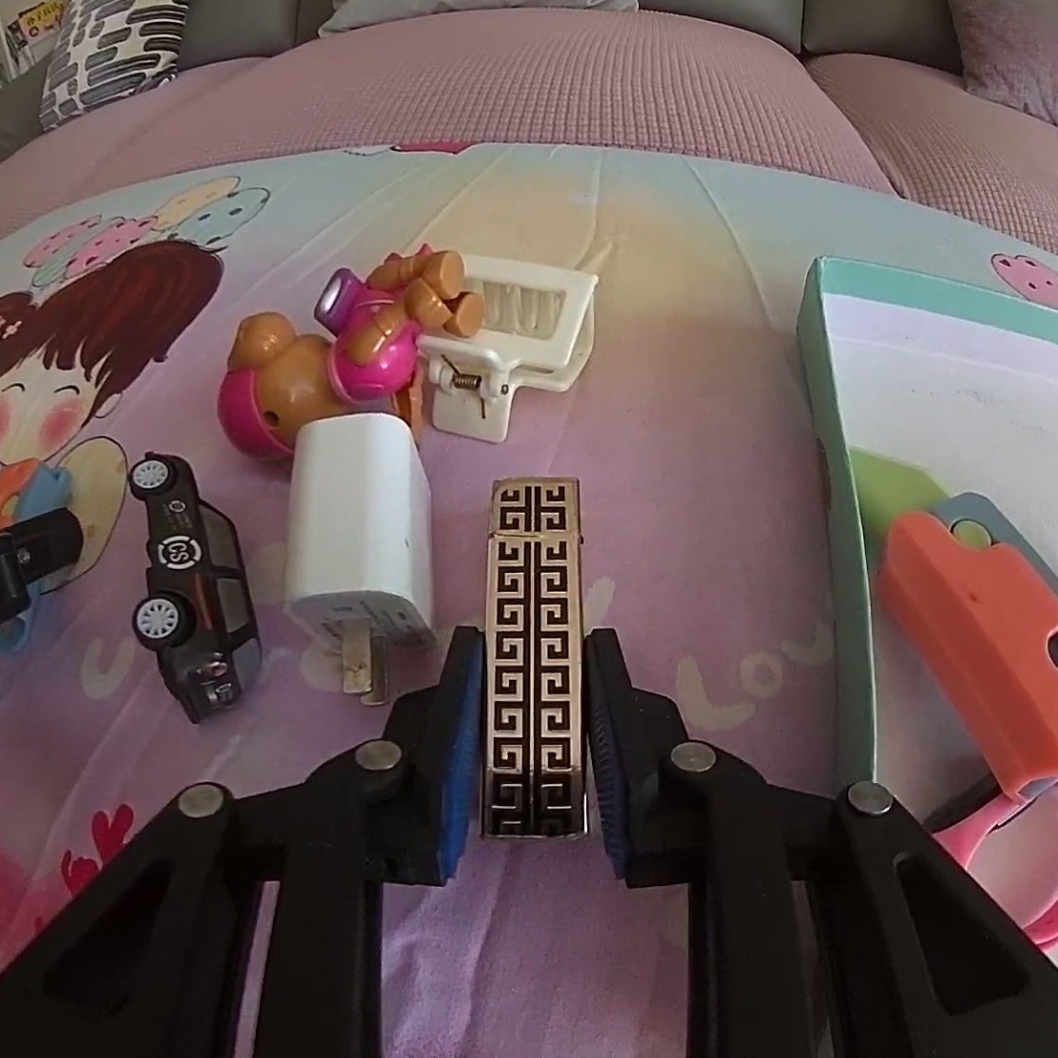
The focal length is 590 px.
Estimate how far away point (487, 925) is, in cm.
9.7
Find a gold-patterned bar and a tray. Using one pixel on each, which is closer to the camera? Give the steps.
Gold-patterned bar: at (535, 745), depth ≈ 10.2 cm
Tray: at (938, 405), depth ≈ 15.4 cm
Comparison: 10.2 < 15.4
Answer: gold-patterned bar
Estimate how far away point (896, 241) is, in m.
0.212
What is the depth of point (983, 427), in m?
0.148
